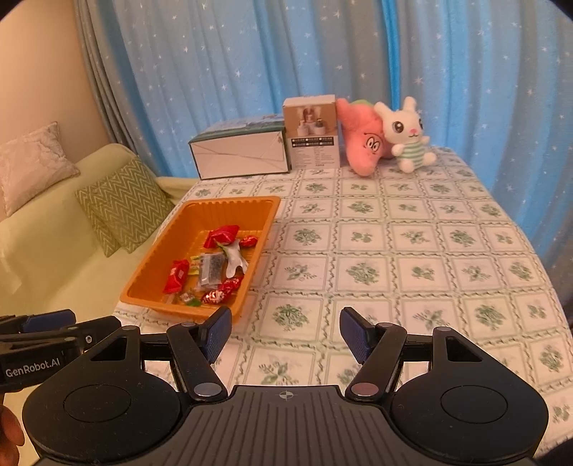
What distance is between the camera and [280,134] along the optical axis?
640 millimetres

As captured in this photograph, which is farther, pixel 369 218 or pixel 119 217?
pixel 119 217

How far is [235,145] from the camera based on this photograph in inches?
26.78

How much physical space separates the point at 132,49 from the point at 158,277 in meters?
1.28

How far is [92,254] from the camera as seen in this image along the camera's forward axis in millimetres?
1144

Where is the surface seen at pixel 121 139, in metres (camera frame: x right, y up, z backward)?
(-1.023, 0.675, -1.343)

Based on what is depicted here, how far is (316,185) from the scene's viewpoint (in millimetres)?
637

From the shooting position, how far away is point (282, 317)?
0.38m

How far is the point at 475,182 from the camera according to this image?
0.55m

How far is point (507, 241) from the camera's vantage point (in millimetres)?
397

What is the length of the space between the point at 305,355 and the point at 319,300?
3.63 inches

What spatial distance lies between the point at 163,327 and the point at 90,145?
1.51 metres

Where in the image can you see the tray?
(266, 211)

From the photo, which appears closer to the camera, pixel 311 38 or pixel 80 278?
pixel 311 38

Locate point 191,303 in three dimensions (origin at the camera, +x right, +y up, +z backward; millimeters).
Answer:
(-152, -90, -409)

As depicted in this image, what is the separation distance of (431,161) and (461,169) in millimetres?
114

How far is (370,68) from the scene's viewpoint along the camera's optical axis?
64.7 cm

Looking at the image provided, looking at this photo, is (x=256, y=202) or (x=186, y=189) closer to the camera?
(x=256, y=202)
